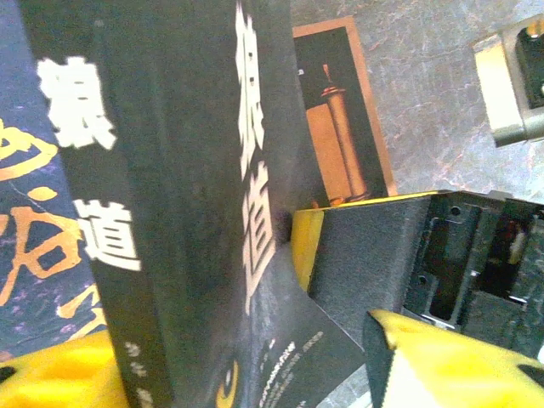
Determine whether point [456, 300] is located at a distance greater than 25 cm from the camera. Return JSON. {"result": false}
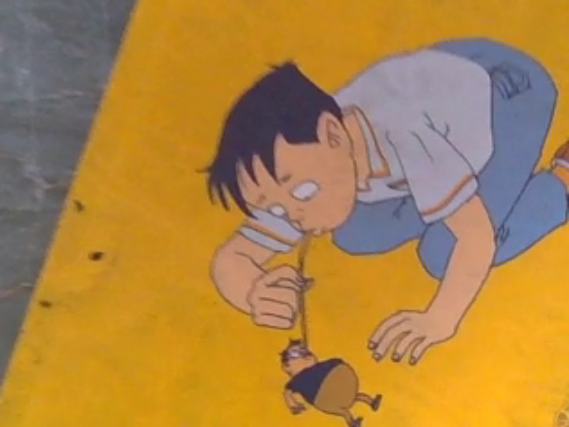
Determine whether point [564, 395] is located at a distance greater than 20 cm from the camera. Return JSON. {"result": false}
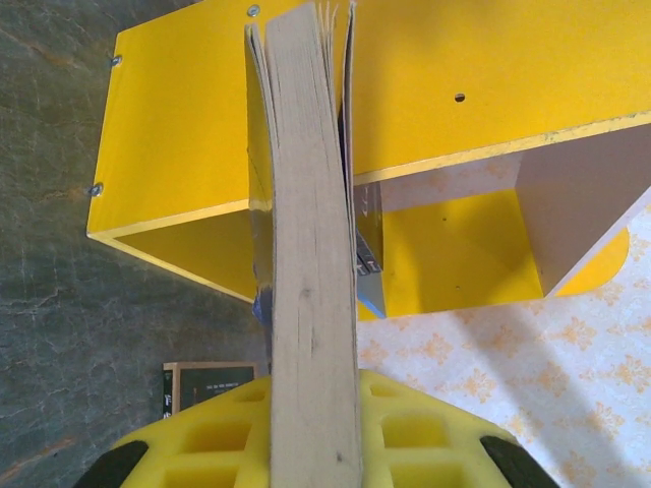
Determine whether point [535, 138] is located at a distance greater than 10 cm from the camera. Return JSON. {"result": true}
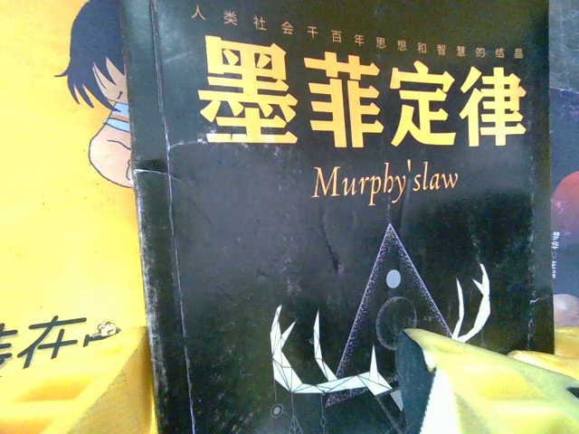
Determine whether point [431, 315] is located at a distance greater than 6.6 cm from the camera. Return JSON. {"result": true}
